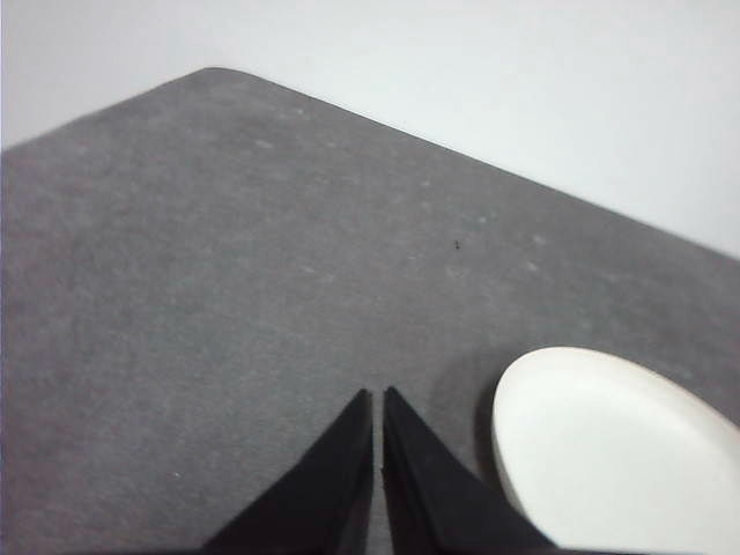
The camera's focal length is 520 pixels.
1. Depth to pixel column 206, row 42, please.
approximately 668 mm
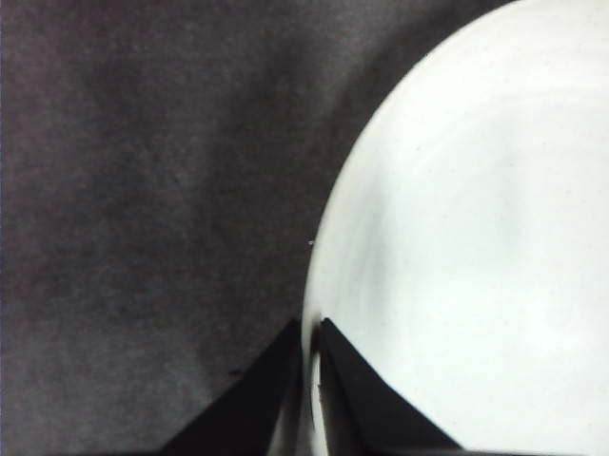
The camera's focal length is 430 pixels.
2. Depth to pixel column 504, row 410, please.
approximately 148 mm
